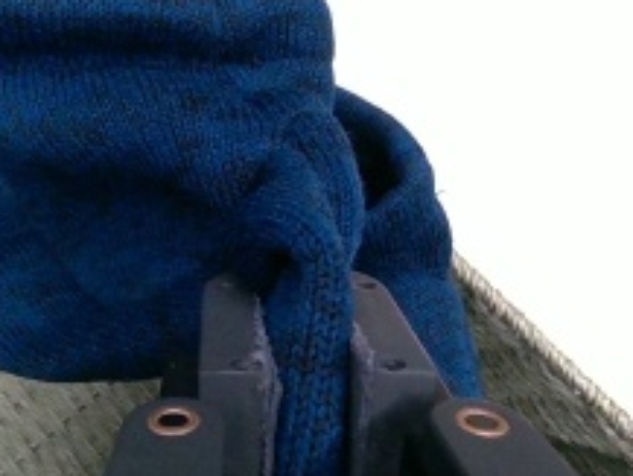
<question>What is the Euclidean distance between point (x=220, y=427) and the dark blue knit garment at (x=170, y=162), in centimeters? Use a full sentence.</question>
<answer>Measured in 3D, the distance from point (x=220, y=427) to the dark blue knit garment at (x=170, y=162) is 4.9 cm.</answer>
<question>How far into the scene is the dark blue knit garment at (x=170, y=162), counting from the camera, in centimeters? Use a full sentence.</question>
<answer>The scene depth at the dark blue knit garment at (x=170, y=162) is 10.2 cm.</answer>
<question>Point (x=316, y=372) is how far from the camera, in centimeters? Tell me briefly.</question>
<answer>Measured from the camera, point (x=316, y=372) is 8.6 cm away.</answer>
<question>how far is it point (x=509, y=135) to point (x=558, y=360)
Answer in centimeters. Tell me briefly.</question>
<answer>The estimated distance from point (x=558, y=360) to point (x=509, y=135) is 19.2 cm.</answer>
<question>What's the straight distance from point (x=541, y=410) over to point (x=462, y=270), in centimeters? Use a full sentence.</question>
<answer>The direct distance between point (x=541, y=410) and point (x=462, y=270) works out to 7.9 cm.</answer>
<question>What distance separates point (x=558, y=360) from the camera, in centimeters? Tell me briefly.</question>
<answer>The camera sees point (x=558, y=360) at a depth of 23.7 cm.</answer>
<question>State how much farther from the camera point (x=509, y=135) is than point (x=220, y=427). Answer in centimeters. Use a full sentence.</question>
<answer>The depth of point (x=509, y=135) exceeds that of point (x=220, y=427) by 32.9 cm.</answer>
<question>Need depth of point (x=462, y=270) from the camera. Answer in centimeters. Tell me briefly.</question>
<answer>The scene depth at point (x=462, y=270) is 24.4 cm.</answer>
